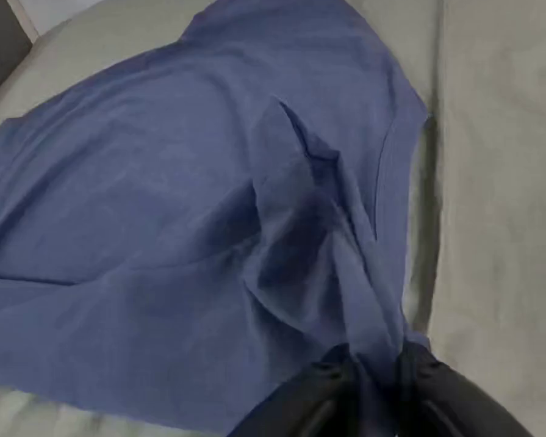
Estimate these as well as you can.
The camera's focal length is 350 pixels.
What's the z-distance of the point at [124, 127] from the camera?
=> 32.4 centimetres.
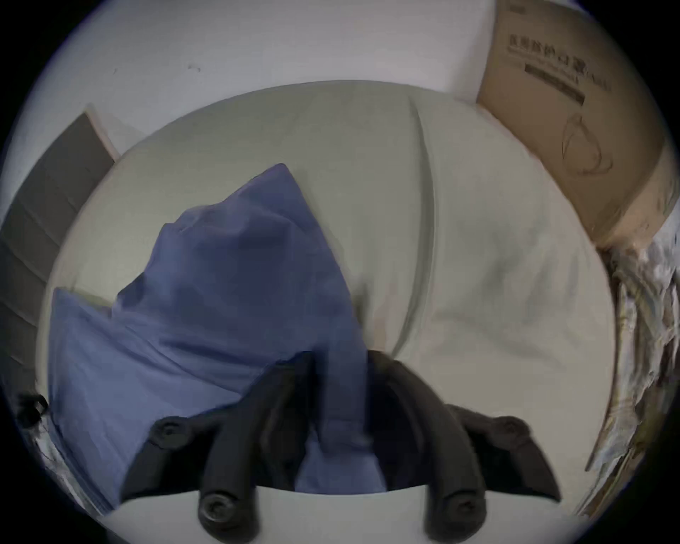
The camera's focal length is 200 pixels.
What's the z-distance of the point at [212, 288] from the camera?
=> 12.4 centimetres.
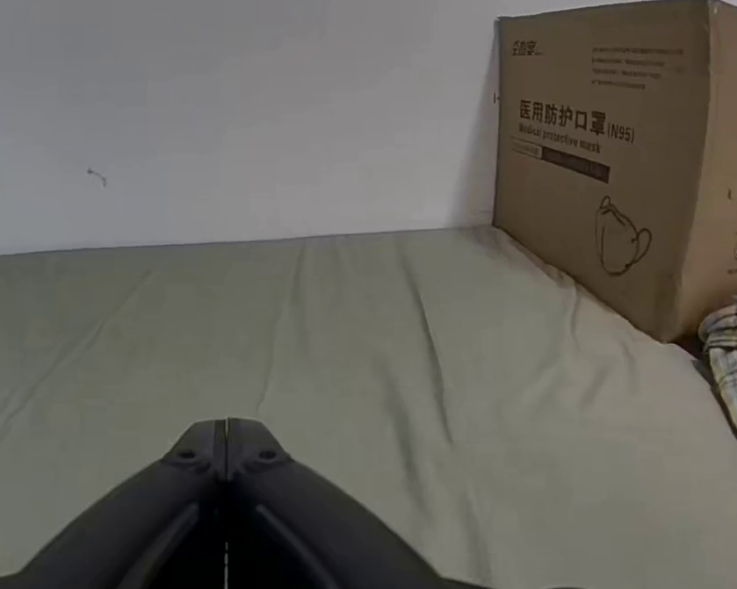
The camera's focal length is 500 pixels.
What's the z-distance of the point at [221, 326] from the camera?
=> 70.1 centimetres.
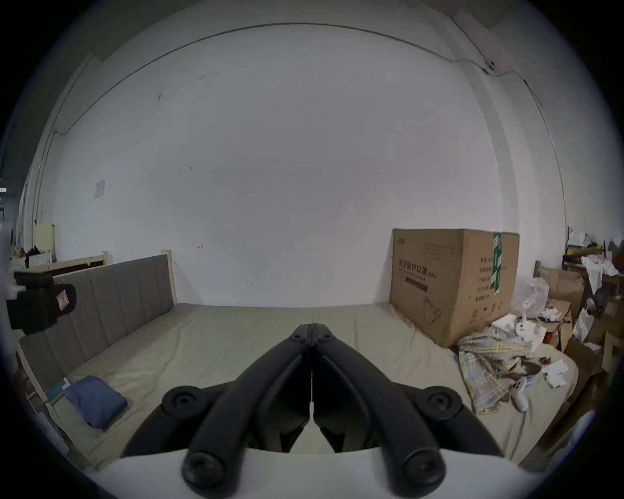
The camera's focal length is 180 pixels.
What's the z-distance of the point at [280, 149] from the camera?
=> 103.1 centimetres.
